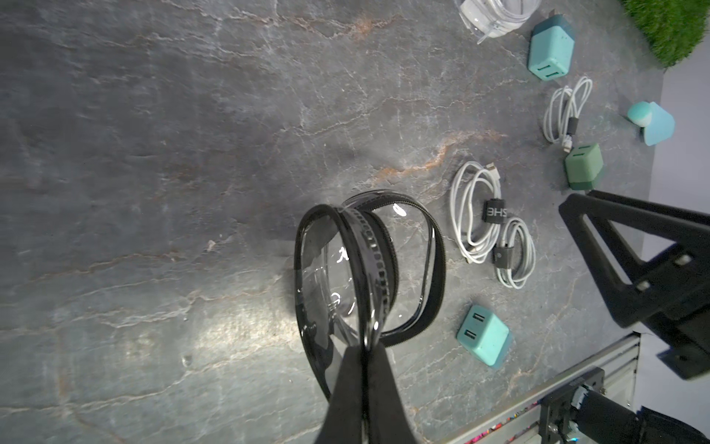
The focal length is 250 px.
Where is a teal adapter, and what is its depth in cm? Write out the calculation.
Pixel: (553, 33)
Edges: (530, 43), (573, 51)
Span in pixels = sqrt((573 - 530)**2 + (51 - 43)**2) = 44 px
Physical span ~ 4.5 cm
Distance from the camera = focal length * physical span / span in pixels = 250 * 4.5 / 44 = 25.6 cm
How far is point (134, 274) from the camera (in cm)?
13.1
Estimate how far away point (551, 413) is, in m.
0.35
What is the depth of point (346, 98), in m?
0.18
